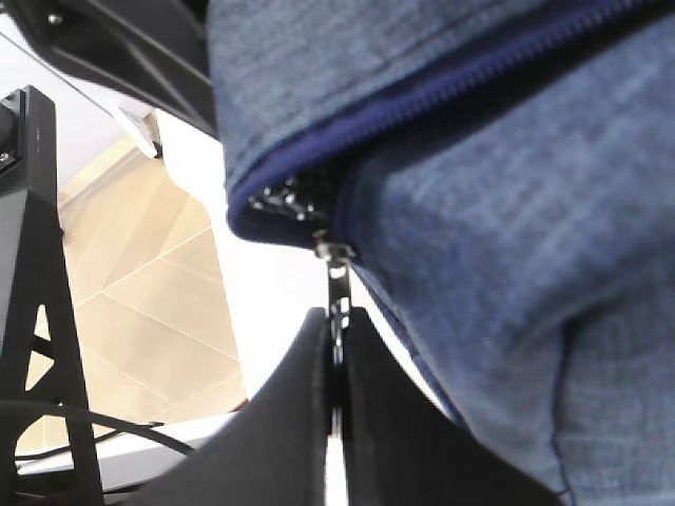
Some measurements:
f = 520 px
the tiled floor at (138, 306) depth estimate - 60 inches.
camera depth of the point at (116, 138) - 70 inches.
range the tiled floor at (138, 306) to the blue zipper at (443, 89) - 62 inches.
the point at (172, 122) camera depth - 15 inches.
